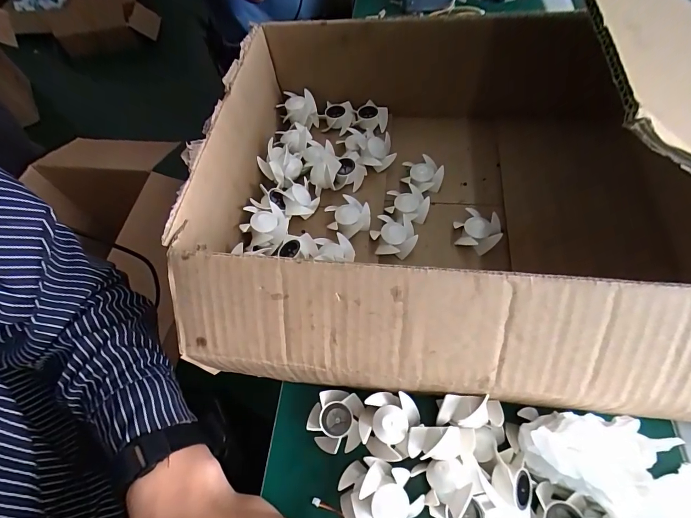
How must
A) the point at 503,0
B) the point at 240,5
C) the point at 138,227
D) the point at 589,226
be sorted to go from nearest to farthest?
1. the point at 589,226
2. the point at 503,0
3. the point at 240,5
4. the point at 138,227

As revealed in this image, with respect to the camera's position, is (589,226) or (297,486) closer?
(297,486)

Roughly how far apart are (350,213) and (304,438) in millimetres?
202

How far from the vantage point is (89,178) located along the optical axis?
0.97 meters

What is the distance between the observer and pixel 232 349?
24.5 centimetres

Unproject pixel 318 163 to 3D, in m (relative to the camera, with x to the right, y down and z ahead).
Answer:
(-0.029, -0.102, 0.376)

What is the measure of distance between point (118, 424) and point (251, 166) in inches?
9.81

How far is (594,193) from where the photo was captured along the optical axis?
1.282 feet

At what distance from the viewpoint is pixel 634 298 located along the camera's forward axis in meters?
0.19

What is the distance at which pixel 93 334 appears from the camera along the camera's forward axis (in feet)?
0.96

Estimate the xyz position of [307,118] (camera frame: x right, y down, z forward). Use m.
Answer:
(-0.045, -0.168, 0.422)

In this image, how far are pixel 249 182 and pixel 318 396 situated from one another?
0.21m

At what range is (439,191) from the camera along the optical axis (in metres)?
0.38

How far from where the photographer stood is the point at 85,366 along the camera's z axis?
0.937ft

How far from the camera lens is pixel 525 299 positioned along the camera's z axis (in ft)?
0.66

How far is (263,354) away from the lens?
0.24 m

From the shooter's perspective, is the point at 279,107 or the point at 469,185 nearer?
the point at 469,185

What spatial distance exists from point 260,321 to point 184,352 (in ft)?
0.23

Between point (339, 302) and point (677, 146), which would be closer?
point (677, 146)

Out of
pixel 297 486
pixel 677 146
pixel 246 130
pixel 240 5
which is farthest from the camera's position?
pixel 240 5

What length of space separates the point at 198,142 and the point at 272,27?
182 mm

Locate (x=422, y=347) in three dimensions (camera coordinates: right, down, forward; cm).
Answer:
(4.8, 5.5, 22.0)

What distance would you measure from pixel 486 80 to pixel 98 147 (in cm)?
116.8
